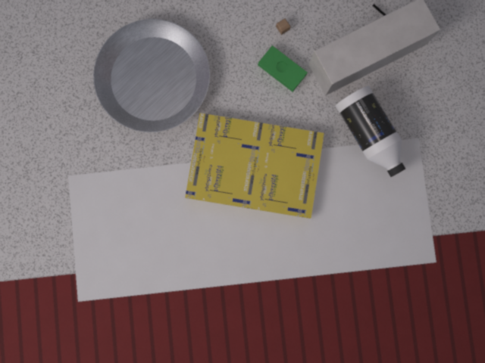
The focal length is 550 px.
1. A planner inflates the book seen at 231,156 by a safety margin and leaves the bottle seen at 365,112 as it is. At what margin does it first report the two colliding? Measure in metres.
0.041
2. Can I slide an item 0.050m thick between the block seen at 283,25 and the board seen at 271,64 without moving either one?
no
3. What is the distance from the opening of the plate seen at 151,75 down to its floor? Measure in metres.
0.022
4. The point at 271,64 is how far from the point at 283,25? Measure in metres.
0.077
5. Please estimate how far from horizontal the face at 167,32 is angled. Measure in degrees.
39
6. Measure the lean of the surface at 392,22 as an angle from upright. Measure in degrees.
90
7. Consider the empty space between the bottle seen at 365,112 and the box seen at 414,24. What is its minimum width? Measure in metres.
0.026
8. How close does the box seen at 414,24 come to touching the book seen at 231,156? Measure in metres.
0.074
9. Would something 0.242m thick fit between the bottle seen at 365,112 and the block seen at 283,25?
no
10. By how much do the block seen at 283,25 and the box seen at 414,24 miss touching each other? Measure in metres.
0.075
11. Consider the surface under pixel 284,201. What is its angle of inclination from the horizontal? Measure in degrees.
0
